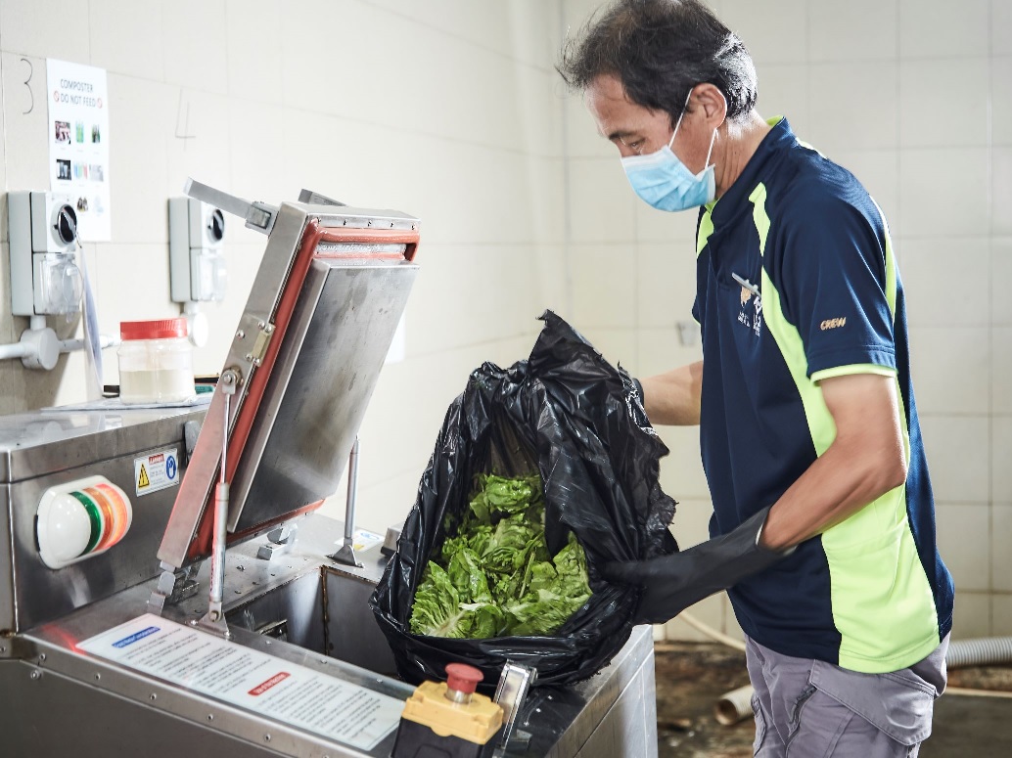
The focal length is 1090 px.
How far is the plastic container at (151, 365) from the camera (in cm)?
158.5
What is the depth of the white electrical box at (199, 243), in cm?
214.5
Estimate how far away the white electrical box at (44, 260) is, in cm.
177.2
